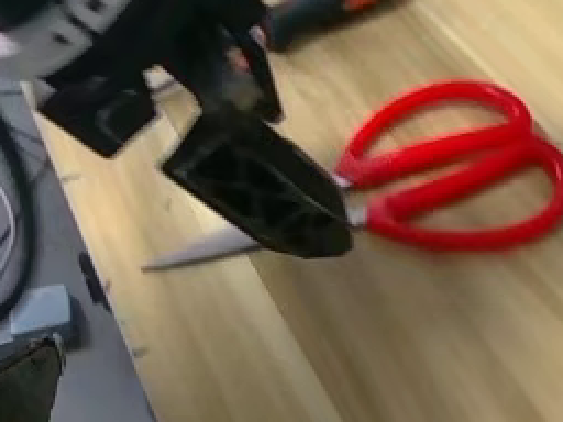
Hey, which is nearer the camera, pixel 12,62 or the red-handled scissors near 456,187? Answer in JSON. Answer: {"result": "pixel 12,62"}
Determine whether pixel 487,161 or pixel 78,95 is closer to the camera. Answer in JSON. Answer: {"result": "pixel 78,95"}
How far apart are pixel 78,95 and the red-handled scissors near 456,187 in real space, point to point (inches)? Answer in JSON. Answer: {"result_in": 6.1}
